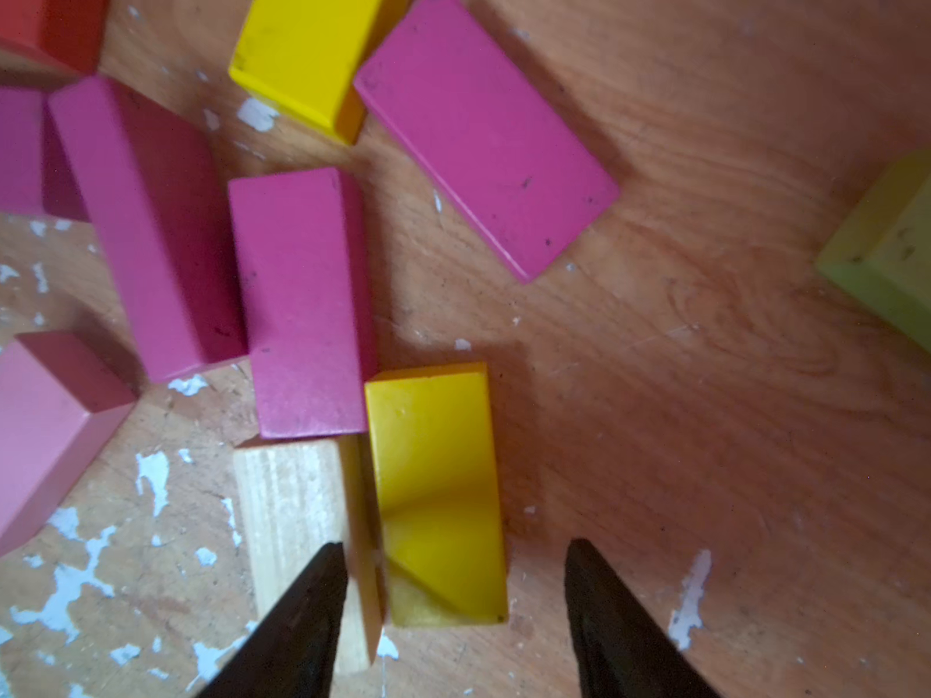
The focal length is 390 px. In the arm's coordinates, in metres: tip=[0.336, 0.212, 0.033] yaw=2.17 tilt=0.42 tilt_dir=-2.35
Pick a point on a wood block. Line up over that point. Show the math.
Wood block: pixel (292, 501)
Going straight down, the gripper lands at: (462, 557)
Gap right in the image ≈ -0.045 m
Gap up in the image ≈ 0.010 m
Image right, in the arm's axes = (cos(yaw), sin(yaw)) = (cos(2.17), sin(2.17)) = (-0.564, 0.826)
Image up, in the arm's axes = (-sin(yaw), cos(yaw)) = (-0.826, -0.564)
Move = gap right × image right + gap up × image up = -0.045 × (-0.564, 0.826) + 0.010 × (-0.826, -0.564) = (0.017, -0.043) m
New position = tip + move = (0.336, 0.212) + (0.017, -0.043) = (0.353, 0.169) m
Distance to move = √(0.017² + (-0.043)²) = 0.046 m
Lined up before moving (within 0.02 m)? 0.046 ≥ 0.02, so no
